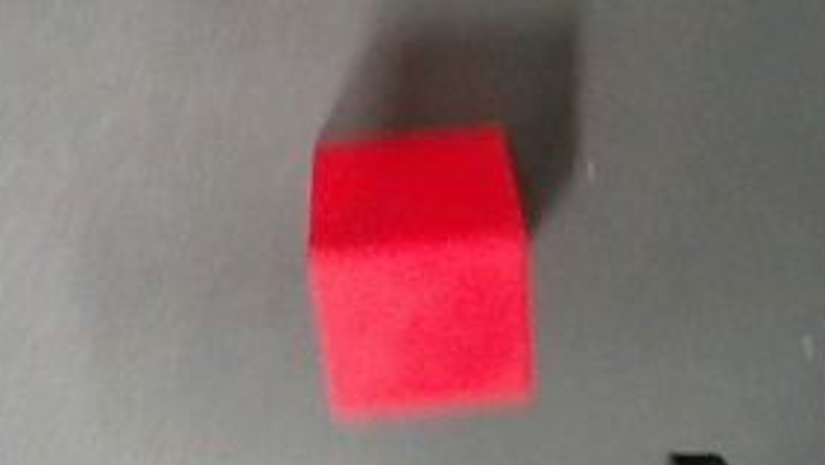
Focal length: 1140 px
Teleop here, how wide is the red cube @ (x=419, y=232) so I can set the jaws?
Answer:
3.3 centimeters
